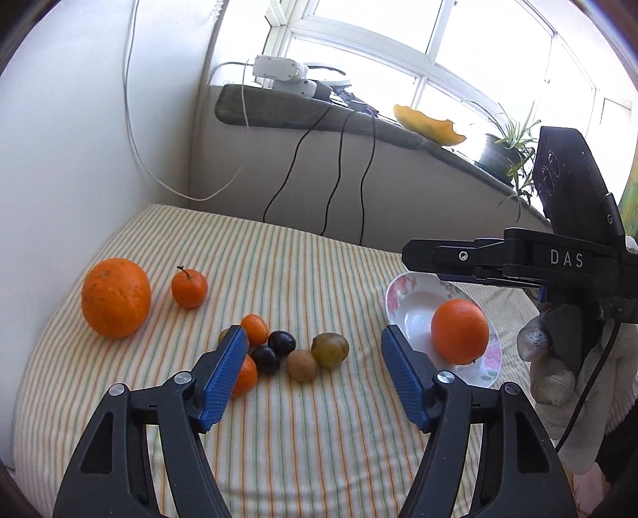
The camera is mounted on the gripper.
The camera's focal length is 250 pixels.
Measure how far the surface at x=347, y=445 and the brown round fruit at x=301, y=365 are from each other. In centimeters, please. roughly 7.8 cm
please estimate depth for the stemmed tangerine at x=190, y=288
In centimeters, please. About 20.5 cm.
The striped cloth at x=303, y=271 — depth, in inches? Estimated at 11.8 in.
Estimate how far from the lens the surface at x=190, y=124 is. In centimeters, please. 38.7 cm or so.
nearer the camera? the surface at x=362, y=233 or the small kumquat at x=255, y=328 I'd say the small kumquat at x=255, y=328.
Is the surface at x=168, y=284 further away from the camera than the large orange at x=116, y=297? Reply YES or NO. YES
